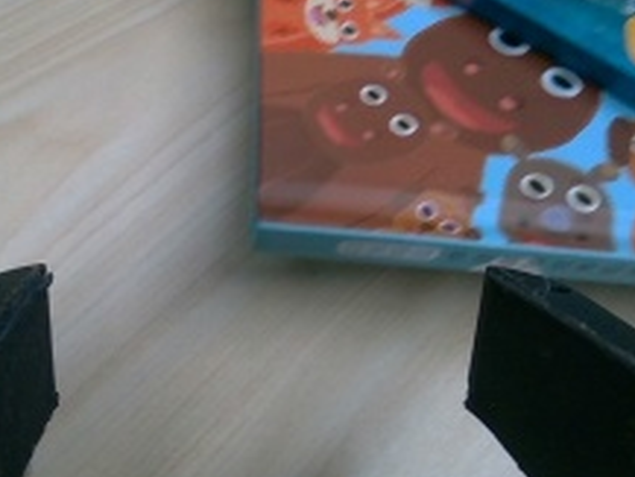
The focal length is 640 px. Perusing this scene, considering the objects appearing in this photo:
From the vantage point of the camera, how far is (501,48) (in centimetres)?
16.1

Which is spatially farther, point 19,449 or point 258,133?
point 258,133

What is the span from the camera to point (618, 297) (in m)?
0.172

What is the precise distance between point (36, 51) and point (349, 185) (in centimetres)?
10.2

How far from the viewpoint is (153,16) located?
18.6cm

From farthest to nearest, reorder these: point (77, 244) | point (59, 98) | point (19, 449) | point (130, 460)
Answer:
point (59, 98) > point (77, 244) > point (130, 460) > point (19, 449)

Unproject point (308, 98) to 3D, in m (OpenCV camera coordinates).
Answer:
(-0.002, -0.030, 0.139)

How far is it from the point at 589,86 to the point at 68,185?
12.5 centimetres

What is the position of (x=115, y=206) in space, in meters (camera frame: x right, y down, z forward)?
(-0.049, -0.008, 0.150)

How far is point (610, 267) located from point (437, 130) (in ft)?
0.143

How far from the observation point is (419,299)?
0.157 metres

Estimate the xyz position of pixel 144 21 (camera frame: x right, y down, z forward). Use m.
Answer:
(-0.051, -0.064, 0.184)

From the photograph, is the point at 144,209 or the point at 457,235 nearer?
the point at 457,235

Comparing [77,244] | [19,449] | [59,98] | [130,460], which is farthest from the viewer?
[59,98]

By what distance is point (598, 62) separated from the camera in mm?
158

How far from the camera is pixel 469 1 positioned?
16.5 cm

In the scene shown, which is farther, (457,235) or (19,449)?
(457,235)

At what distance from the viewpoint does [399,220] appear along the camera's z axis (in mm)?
127

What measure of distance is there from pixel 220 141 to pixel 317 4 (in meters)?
0.041

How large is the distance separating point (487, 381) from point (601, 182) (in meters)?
0.065

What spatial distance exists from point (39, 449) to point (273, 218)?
0.065m

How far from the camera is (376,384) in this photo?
0.143 metres

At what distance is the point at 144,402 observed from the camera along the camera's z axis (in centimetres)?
12.7
